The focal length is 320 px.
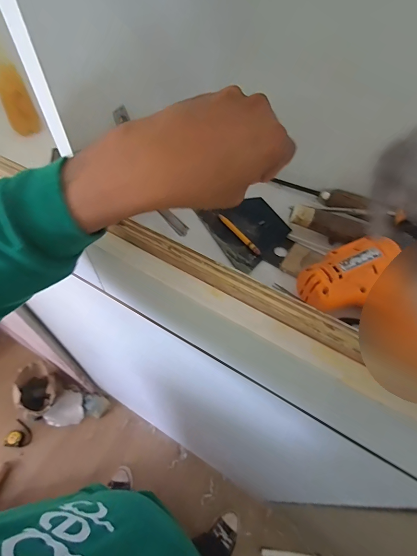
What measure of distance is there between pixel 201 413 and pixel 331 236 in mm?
1092

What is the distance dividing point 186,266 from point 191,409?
1.16 metres

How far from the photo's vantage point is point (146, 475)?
130.5 cm

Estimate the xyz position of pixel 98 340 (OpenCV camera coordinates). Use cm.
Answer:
(-44.9, 25.8, 127.5)

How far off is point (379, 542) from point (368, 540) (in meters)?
0.04

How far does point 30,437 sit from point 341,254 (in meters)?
1.54

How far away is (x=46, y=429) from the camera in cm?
136.9

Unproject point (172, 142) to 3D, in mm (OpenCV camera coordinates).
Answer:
(-21, -80, 191)

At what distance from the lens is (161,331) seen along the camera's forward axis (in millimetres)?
1297

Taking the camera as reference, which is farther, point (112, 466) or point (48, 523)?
point (112, 466)

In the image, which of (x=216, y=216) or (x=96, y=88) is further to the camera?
(x=216, y=216)

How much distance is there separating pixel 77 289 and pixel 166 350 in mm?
425

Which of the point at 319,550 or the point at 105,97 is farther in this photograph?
the point at 319,550

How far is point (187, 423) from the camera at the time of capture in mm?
1320

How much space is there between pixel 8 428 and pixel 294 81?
1665 mm

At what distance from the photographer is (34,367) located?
4.586 feet

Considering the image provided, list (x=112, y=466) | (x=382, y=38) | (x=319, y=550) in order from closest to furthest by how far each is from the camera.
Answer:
(x=382, y=38) < (x=319, y=550) < (x=112, y=466)

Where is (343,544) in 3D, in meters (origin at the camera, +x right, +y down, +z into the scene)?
(0.480, 0.952, 1.103)

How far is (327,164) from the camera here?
1.523 ft

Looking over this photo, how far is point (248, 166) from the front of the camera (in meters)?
0.23

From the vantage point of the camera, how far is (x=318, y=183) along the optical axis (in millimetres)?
469

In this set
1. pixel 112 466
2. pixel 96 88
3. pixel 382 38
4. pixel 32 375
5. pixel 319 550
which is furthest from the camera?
pixel 32 375

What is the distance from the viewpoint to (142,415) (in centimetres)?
134.8
